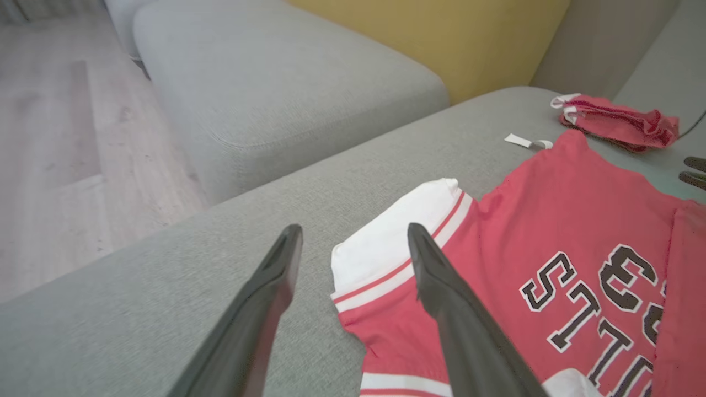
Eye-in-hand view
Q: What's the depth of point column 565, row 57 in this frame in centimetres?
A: 70.4 centimetres.
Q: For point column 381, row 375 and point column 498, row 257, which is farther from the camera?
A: It's point column 498, row 257.
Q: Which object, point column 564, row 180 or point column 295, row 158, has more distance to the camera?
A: Point column 295, row 158 is more distant.
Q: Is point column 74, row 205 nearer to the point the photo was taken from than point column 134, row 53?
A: yes
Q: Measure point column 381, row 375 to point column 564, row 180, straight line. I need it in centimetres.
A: The distance is about 30.4 centimetres.
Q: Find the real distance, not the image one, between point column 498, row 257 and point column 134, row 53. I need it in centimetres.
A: 162.4 centimetres or so.
